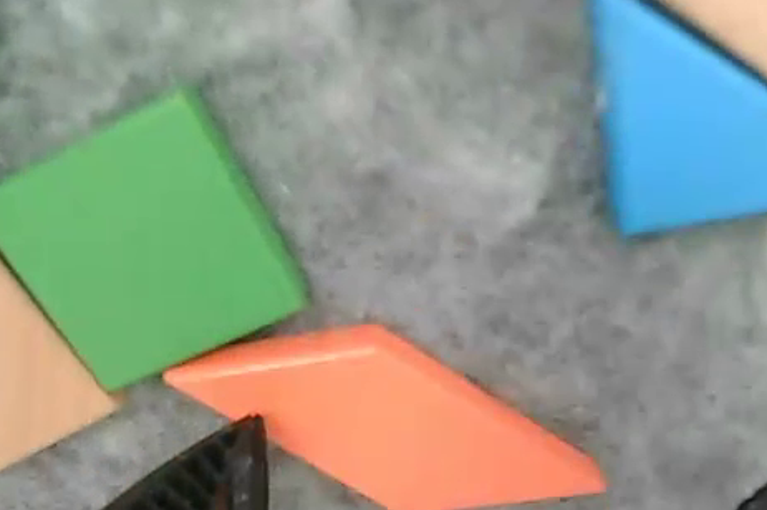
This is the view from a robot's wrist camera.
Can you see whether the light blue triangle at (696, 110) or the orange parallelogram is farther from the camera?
The orange parallelogram
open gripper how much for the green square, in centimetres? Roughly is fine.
4 cm
